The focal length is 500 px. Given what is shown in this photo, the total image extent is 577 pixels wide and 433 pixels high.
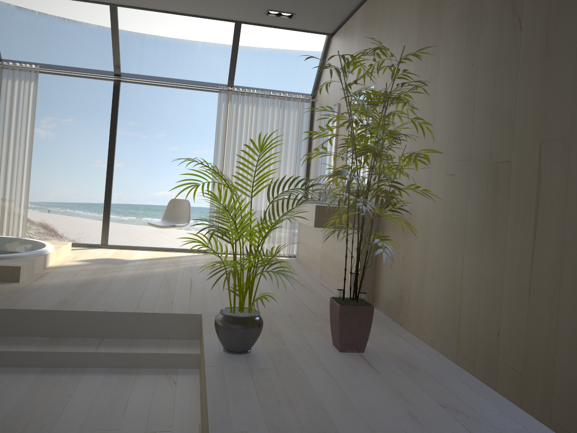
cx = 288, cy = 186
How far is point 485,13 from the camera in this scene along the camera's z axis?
269cm

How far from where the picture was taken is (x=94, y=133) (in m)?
15.5

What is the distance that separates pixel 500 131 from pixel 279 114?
4075 mm

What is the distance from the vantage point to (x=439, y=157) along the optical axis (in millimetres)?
3084

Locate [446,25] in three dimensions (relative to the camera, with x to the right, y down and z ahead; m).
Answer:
(0.99, -1.01, 3.12)

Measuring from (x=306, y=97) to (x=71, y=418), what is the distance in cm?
485

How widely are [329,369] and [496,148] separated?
1383 millimetres

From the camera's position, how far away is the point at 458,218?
280cm

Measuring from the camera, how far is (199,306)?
3.55 metres

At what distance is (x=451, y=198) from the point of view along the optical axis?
114 inches

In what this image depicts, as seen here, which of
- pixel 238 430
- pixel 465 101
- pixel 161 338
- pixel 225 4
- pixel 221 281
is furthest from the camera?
pixel 225 4

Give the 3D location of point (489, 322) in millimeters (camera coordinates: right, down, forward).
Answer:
(988, 665, 2447)

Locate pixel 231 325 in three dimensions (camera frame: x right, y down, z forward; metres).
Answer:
(-0.29, 0.70, 2.53)

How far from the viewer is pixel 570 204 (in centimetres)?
198

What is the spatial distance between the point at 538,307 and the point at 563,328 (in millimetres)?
160

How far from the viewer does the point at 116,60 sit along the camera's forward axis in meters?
5.94

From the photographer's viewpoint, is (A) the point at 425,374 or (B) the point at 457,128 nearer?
(A) the point at 425,374

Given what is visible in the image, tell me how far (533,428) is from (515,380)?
26 centimetres

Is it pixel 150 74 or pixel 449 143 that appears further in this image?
pixel 150 74

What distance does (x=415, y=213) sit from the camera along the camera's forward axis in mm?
3349

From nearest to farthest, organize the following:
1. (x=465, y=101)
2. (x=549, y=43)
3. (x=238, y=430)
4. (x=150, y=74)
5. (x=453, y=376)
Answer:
(x=238, y=430)
(x=549, y=43)
(x=453, y=376)
(x=465, y=101)
(x=150, y=74)

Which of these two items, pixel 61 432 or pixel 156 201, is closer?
pixel 61 432

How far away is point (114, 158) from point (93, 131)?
33.7ft
